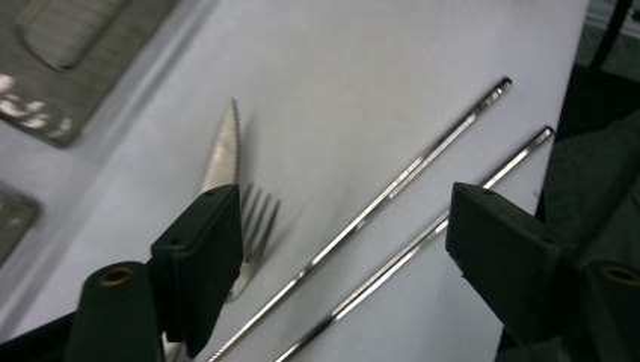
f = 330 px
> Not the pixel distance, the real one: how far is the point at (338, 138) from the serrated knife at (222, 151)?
2.6 in
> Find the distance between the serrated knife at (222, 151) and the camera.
6.7 in
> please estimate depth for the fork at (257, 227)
6.9 in
